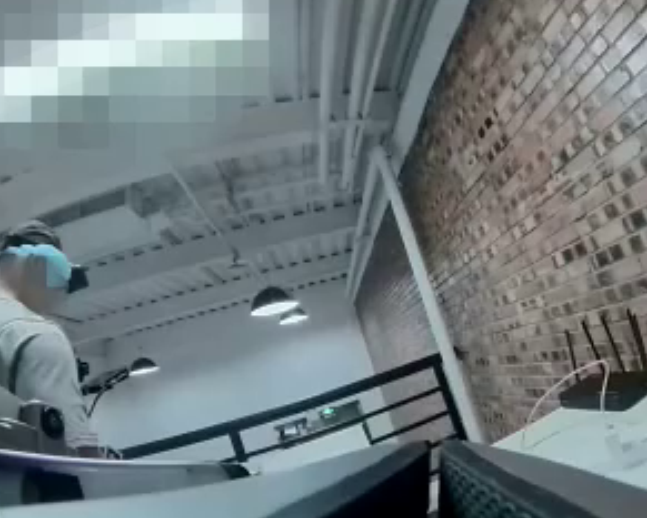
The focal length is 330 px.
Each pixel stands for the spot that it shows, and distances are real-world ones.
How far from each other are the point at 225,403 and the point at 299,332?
4.535 feet

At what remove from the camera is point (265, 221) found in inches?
148.36

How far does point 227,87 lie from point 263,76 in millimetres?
229

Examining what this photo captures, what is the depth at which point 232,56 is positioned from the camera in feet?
6.13

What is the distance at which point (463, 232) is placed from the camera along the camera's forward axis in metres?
1.60

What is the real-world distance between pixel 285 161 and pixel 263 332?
2.56m

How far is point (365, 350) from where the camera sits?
14.329 feet

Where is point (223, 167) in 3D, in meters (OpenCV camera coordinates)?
(-0.803, -0.708, 2.741)

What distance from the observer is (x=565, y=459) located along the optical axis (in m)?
0.48

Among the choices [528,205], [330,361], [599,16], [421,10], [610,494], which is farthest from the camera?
[330,361]

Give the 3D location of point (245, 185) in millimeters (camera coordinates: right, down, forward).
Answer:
(-657, -604, 2909)

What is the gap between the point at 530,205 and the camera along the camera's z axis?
3.426 feet

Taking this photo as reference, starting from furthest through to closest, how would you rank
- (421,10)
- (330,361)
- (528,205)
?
1. (330,361)
2. (421,10)
3. (528,205)

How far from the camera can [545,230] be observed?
986mm

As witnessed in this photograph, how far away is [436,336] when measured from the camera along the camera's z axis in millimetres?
1886

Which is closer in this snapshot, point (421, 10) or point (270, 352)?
point (421, 10)

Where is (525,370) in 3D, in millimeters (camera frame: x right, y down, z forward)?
(894, 517, 1279)

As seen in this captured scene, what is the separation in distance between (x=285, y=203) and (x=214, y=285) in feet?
6.59

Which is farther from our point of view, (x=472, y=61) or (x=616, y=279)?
(x=472, y=61)

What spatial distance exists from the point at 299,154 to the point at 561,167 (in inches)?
88.95

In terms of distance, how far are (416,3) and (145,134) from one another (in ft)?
5.88

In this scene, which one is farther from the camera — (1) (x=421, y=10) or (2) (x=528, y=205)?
(1) (x=421, y=10)

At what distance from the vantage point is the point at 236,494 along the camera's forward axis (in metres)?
0.07
